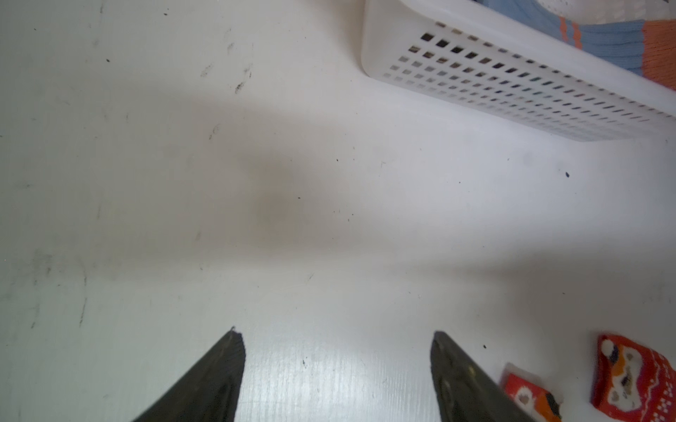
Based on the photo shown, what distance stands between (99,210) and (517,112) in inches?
13.07

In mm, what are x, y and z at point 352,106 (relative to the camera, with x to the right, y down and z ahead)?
(14, -82, 202)

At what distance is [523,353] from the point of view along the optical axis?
0.740 ft

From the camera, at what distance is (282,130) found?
18.4 centimetres

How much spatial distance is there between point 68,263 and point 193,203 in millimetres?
74

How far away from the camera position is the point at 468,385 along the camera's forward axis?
0.068 meters

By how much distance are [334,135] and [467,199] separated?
0.453ft

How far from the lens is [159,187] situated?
0.158m

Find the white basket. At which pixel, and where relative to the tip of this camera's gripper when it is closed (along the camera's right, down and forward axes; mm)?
[512,83], offset (124, -134, 71)

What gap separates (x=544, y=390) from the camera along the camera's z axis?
0.718 feet

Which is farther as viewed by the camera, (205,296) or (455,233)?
(455,233)

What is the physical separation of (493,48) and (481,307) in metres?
0.194

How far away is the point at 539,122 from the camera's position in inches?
9.09

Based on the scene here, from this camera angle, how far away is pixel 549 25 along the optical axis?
0.655 ft

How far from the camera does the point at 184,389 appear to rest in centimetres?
6.6

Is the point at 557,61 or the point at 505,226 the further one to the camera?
the point at 505,226

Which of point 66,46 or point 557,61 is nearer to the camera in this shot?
point 557,61

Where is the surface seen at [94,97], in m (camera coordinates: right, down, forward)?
(-0.157, -0.068, 0.152)
